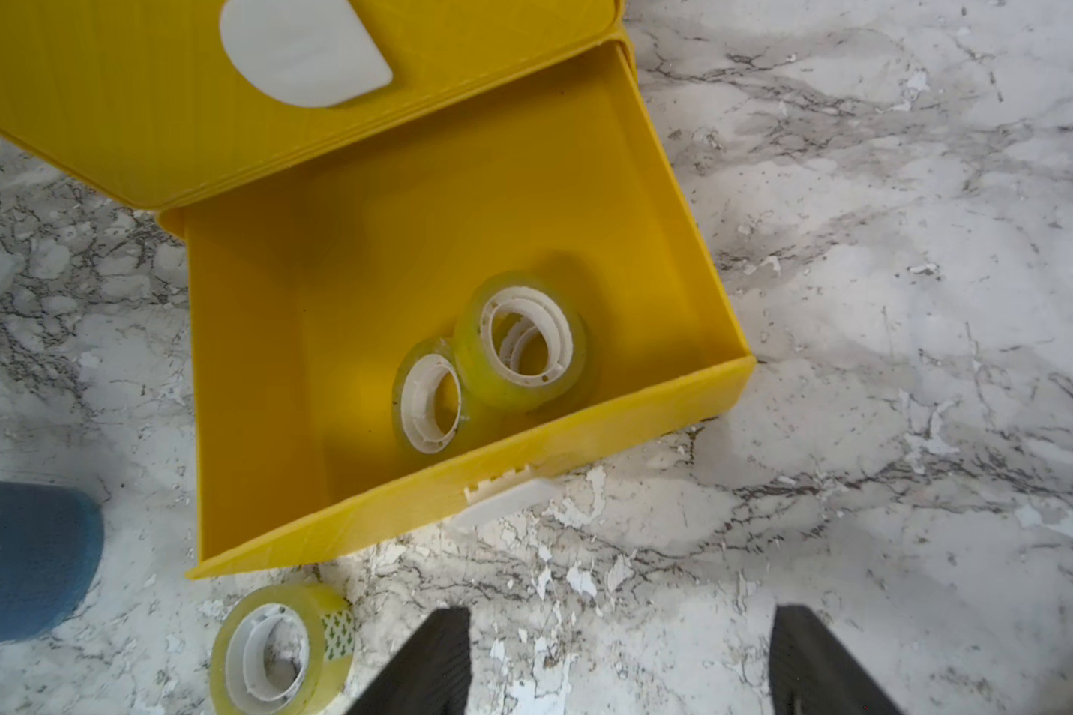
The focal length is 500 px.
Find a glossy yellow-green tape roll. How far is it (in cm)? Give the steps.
Position in the image: (295, 614)
Edges: (211, 660), (352, 660)
Span in pixels = 352 − 211 = 141 px
True span ≈ 5.2 cm
Distance = focal length × true span ÷ span in pixels = 500 × 5.2 ÷ 141 = 18.4 cm
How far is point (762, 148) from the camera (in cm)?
24.1
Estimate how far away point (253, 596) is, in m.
0.198
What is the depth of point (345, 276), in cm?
25.0
